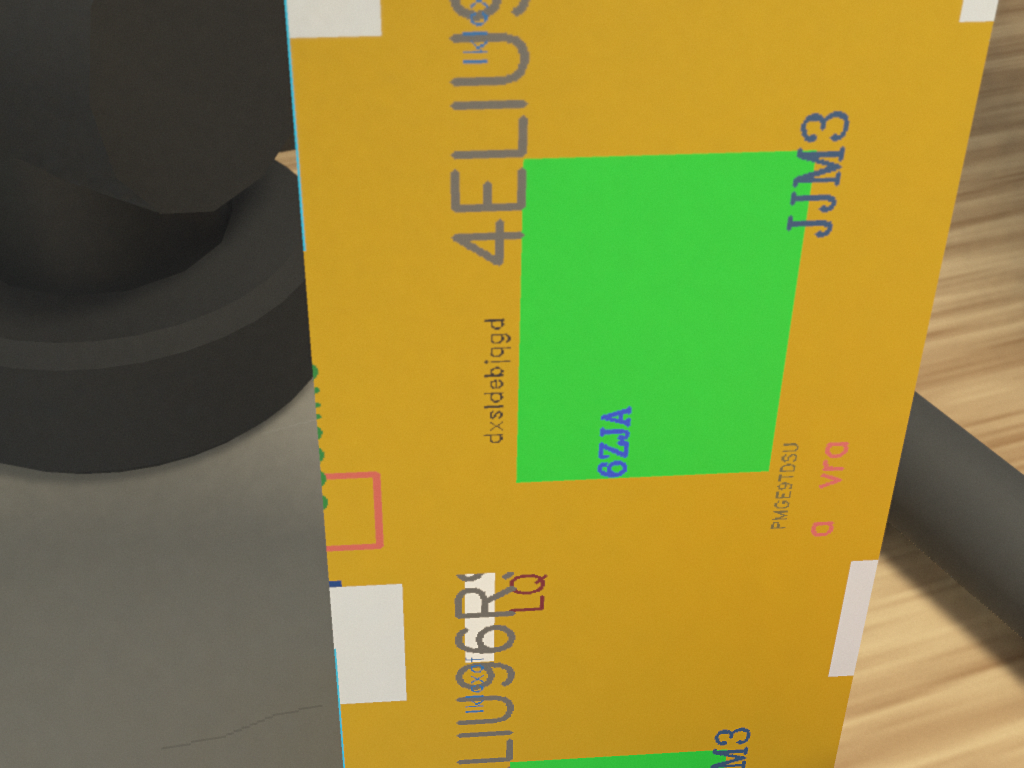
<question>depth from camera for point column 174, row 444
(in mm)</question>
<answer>340</answer>
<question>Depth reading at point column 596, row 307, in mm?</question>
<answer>176</answer>
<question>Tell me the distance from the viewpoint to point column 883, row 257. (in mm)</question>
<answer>175</answer>
